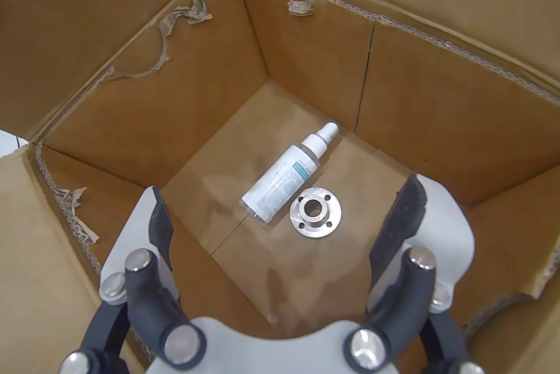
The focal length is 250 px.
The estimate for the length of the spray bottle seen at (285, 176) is 5in.
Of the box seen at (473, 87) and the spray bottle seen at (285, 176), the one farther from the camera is the spray bottle.
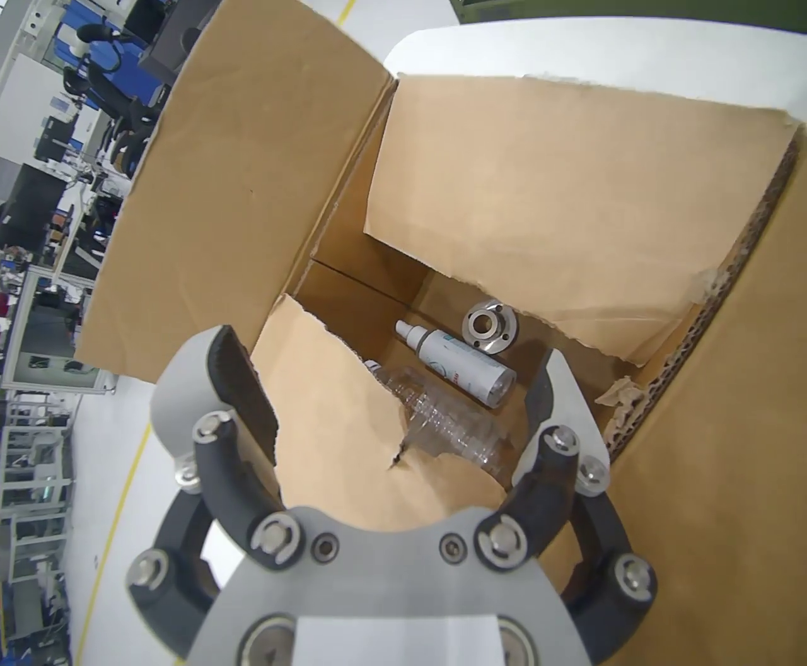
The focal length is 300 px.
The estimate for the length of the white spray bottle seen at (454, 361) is 5in.
